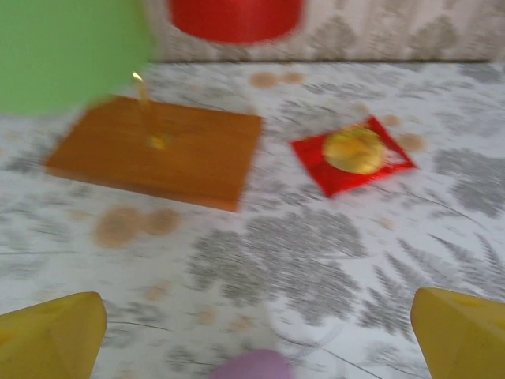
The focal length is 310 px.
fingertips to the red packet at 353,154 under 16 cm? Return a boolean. False
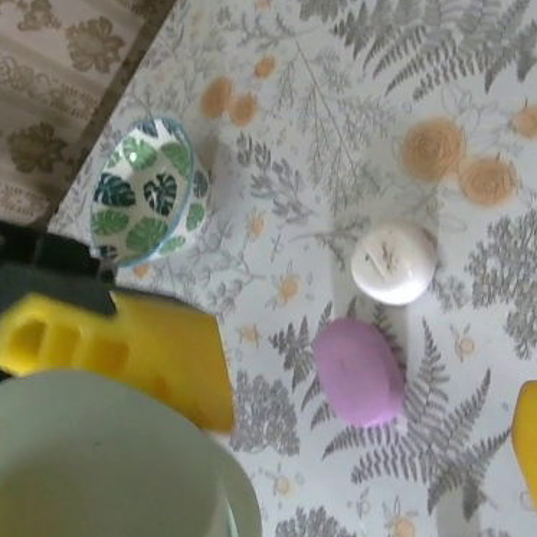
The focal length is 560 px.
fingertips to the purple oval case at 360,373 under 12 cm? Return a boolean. False
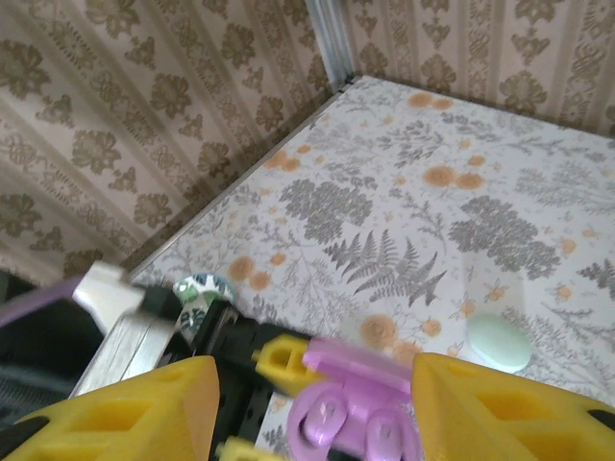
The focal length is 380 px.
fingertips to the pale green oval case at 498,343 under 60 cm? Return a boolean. True
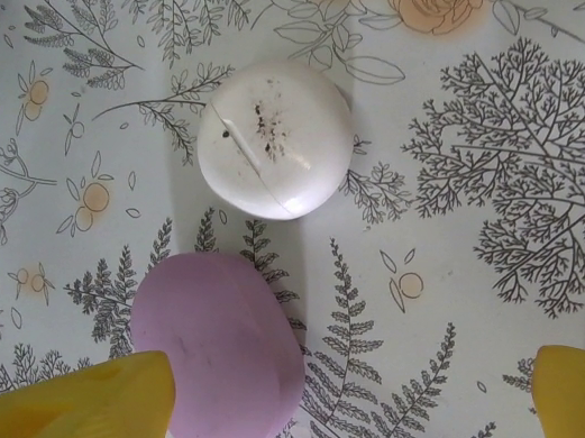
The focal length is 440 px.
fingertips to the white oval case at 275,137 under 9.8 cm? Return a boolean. True
